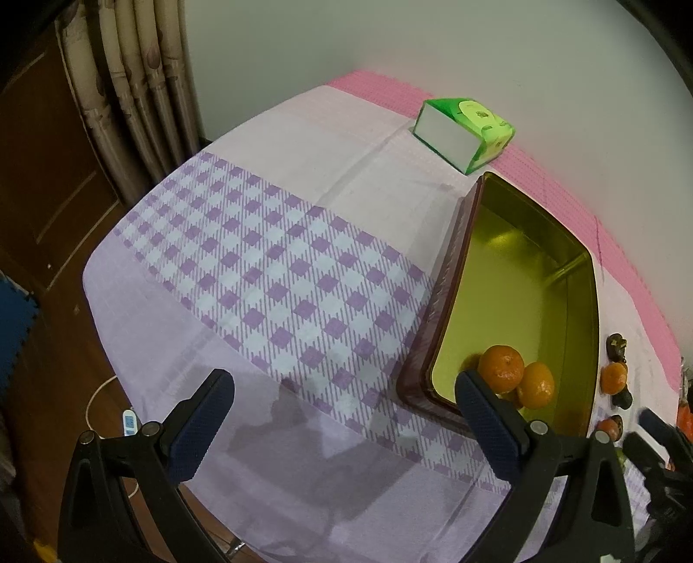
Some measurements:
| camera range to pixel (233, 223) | 21.4 cm |
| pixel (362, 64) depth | 40.5 cm |
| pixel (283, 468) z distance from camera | 14.6 cm |
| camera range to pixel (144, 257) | 18.8 cm |
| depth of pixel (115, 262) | 18.1 cm |
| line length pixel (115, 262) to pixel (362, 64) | 56.5 cm |
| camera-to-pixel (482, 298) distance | 21.9 cm |
